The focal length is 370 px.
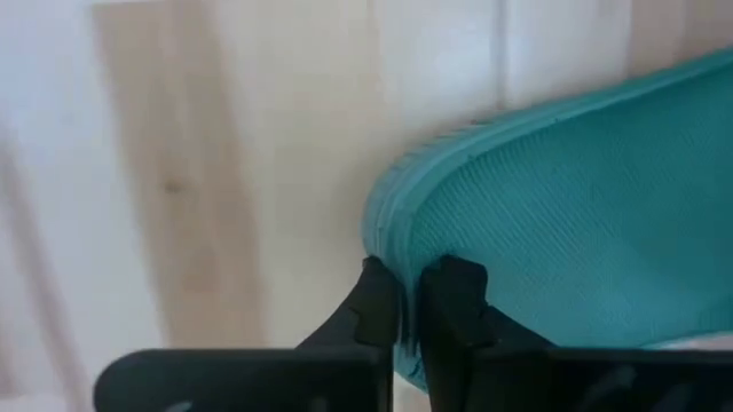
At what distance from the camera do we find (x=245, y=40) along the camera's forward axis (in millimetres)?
121

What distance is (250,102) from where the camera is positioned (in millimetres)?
126

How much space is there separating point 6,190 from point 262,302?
96 millimetres

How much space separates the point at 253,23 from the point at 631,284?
0.574ft

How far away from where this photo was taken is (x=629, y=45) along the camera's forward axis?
129 millimetres

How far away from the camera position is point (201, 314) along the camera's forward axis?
14.3 cm

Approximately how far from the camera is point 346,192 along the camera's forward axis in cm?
13.5

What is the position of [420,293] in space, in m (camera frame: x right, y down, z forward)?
(0.012, 0.020, 0.087)

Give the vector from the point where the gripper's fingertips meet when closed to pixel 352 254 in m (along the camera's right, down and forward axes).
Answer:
(-0.017, -0.001, 0.032)

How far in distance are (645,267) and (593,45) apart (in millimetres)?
91

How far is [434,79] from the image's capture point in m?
0.128

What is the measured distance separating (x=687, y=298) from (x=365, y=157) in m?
0.150

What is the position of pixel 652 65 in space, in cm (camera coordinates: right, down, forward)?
(10.1, -5.1, 13.1)

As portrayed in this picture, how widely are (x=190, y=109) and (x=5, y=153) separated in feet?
0.213

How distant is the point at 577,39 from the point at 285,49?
0.100 meters

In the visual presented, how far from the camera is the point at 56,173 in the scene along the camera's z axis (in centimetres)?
12.8

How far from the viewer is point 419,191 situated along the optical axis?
105mm

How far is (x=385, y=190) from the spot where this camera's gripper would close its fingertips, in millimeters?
26

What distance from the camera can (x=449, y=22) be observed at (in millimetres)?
124

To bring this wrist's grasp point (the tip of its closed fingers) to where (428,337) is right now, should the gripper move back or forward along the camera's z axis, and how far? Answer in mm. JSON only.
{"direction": "back", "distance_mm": 28}

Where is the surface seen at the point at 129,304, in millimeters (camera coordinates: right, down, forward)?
(-91, 37, 141)

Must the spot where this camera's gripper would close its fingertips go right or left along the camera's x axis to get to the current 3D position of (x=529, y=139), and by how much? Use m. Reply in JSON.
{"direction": "right", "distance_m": 0.044}
